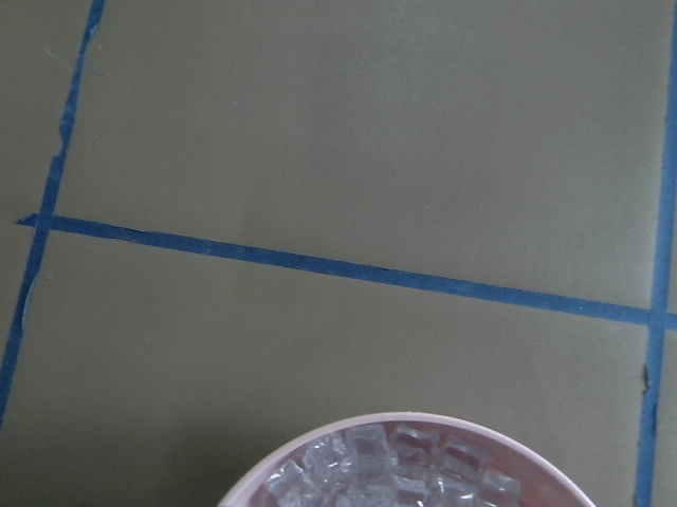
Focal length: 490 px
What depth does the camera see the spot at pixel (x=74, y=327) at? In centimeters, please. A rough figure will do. Approximately 32 centimeters.
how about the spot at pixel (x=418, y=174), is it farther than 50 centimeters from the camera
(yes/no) No.
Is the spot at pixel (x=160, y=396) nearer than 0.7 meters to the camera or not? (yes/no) Yes.
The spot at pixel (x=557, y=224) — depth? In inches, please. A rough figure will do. Approximately 12 inches.
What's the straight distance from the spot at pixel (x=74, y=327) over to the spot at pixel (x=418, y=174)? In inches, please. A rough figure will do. Approximately 10 inches.
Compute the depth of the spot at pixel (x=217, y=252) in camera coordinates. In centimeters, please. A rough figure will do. Approximately 32 centimeters.
